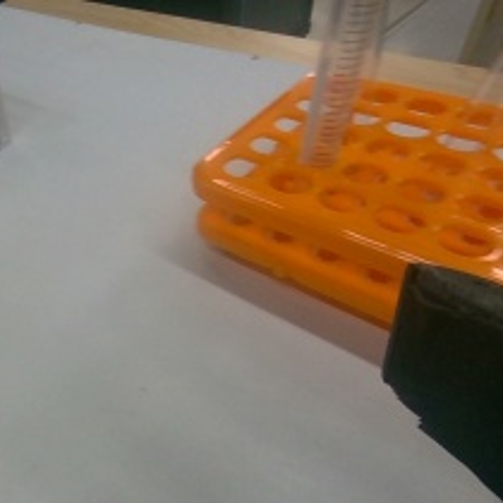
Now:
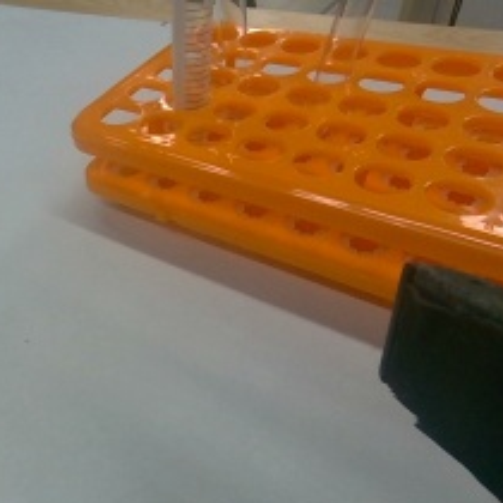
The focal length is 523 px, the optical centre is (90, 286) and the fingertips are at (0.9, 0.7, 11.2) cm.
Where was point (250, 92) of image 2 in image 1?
[372, 150]
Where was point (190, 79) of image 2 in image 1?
[322, 134]
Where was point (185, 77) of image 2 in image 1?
[318, 132]
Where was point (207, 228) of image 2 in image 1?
[324, 288]
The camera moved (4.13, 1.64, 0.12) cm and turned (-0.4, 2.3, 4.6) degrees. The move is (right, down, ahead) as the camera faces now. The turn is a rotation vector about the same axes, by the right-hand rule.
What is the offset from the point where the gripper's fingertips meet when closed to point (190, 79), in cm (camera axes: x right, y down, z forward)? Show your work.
Match in image 1: (322, 134)
Lens distortion: small
Without the rotation = (322, 134) rotated by (0.4, -2.3, -4.6) degrees = (285, 115)
Parallax in x = 285 - 190 = 95 px
Pixels from centre = 285 - 90 = 195 px
Depth = (focal length · move right - pixels from centre · move ahead) / parallax = (523 · 4.13 - 195 · 0.12) / 95 = (2159.99 - 23.4) / 95 = 2136.59 / 95 = 22.5 cm
Right of the camera = (x - centre x) · depth / focal length = (190 - 90) · 22.5 / 523 = 4.3 cm
Down from the camera = (y - centre y) · depth / focal length = (79 - 286) · 22.5 / 523 = -8.9 cm
From the fingertips = (right, down, depth) - fingertips = (4.3, -8.9, 22.5) - (0.9, 0.7, 11.2) = (3.4, -9.6, 11.3) cm
Between the fingers? no
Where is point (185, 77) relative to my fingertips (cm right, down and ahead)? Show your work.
Match in image 1: (318, 132)
Lens distortion: small
Without the rotation = (318, 132) rotated by (0.4, -2.3, -4.6) degrees = (281, 114)
Parallax in x = 281 - 185 = 96 px
Pixels from centre = 281 - 90 = 191 px
Depth = (focal length · move right - pixels from centre · move ahead) / parallax = (523 · 4.13 - 191 · 0.12) / 96 = (2159.99 - 22.92) / 96 = 2137.07 / 96 = 22.3 cm
Right of the camera = (x - centre x) · depth / focal length = (185 - 90) · 22.3 / 523 = 4.1 cm
Down from the camera = (y - centre y) · depth / focal length = (77 - 286) · 22.3 / 523 = -8.9 cm
From the fingertips = (right, down, depth) - fingertips = (4.1, -8.9, 22.3) - (0.9, 0.7, 11.2) = (3.2, -9.6, 11.1) cm
Between the fingers? no
